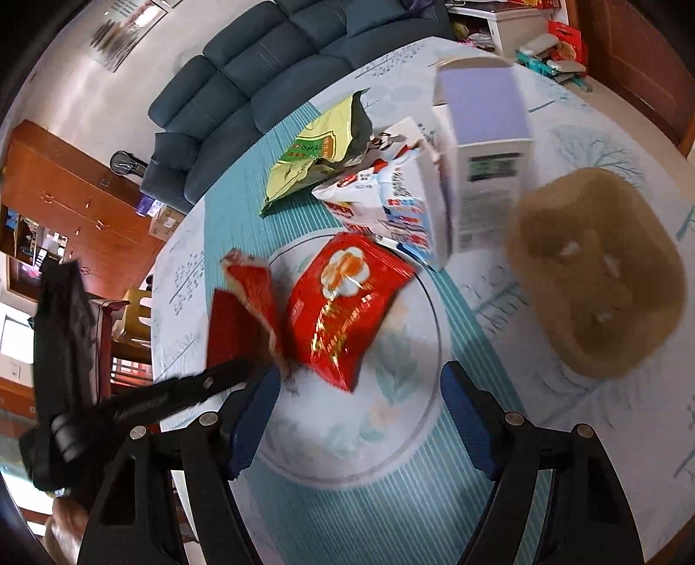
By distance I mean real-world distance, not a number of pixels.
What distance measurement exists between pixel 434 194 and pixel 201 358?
0.264 meters

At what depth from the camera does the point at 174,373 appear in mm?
266

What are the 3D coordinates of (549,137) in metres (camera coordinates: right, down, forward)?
(0.151, -0.128, 0.144)

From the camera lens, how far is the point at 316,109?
0.288 meters

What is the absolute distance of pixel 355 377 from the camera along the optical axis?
0.539 ft

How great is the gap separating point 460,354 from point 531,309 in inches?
1.93

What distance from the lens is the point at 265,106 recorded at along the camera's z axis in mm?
1099

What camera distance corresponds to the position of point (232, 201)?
30.2 cm

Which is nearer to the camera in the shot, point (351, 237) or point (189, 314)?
point (351, 237)

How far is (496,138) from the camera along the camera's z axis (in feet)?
0.260

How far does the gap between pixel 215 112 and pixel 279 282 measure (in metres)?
1.882

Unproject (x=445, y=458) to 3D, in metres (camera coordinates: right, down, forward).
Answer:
(0.048, 0.090, 0.126)

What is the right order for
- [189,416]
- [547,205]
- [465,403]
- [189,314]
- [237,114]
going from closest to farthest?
[465,403] < [547,205] < [189,416] < [189,314] < [237,114]

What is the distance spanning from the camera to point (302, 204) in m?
0.233

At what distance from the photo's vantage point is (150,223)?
1.799 m

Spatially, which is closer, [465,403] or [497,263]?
[465,403]

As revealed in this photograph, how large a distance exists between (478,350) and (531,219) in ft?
0.247

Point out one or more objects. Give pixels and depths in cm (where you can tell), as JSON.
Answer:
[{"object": "brown basket", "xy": [599, 270]}, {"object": "plate", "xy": [390, 448], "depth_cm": 14.1}, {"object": "white box", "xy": [481, 131], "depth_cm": 7.8}, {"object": "yellow-green bag", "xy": [317, 152]}]
